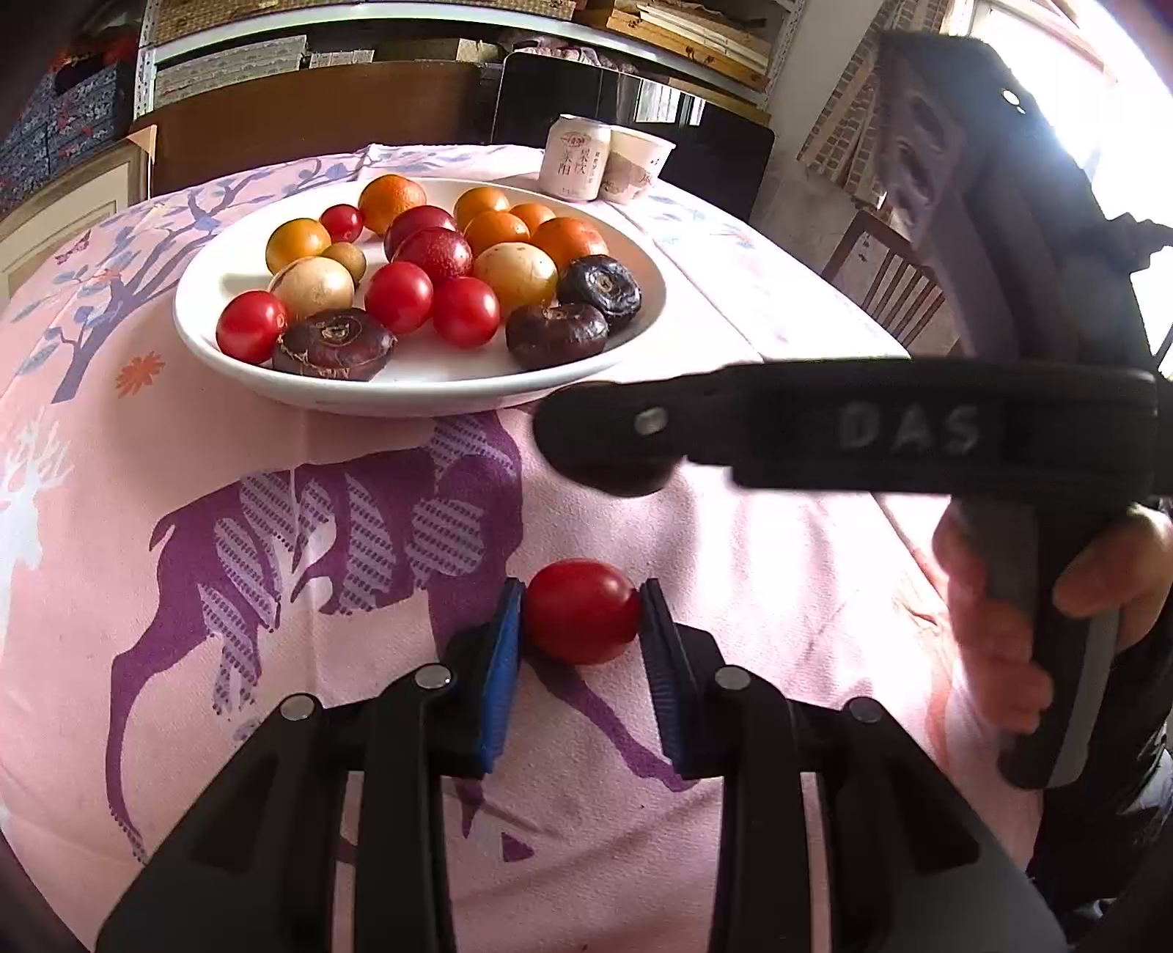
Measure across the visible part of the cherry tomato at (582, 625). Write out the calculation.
True size ≈ 2.9 cm
Endpoints: (582, 558), (582, 666)
Size in the image = 666 - 558 = 108 px
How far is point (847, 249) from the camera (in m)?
0.725
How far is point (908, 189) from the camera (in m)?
0.090
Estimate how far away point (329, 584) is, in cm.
11.6
